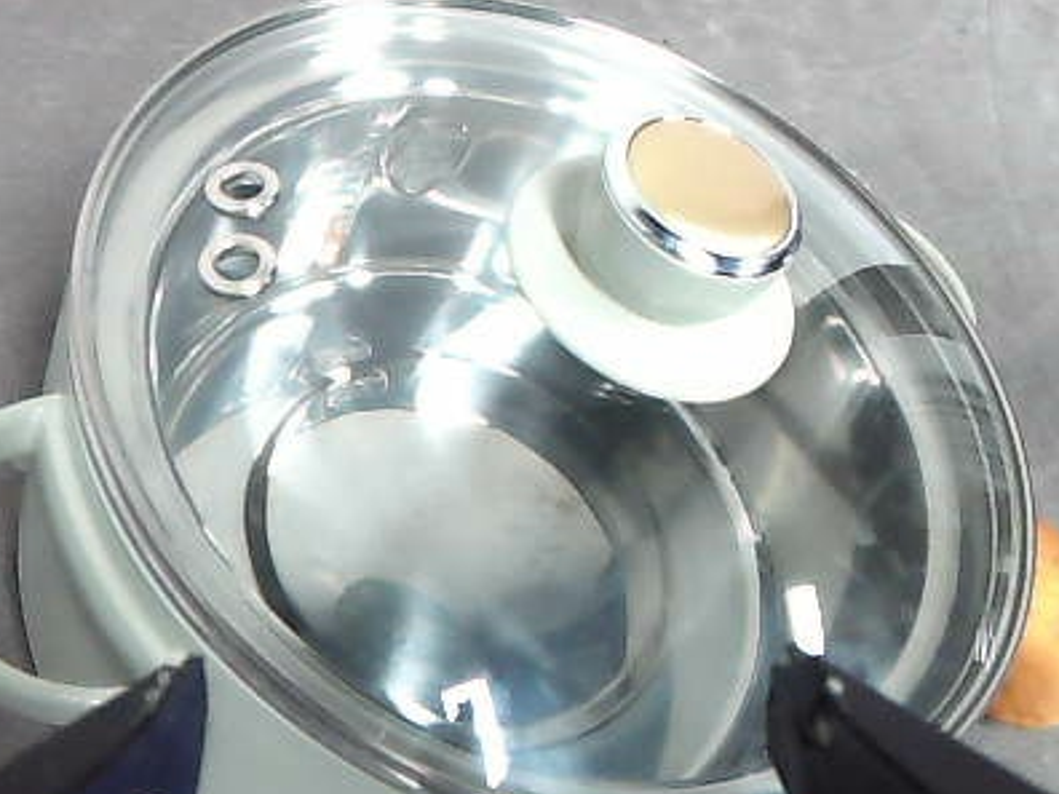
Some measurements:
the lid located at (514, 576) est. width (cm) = 23
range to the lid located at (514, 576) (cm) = 39
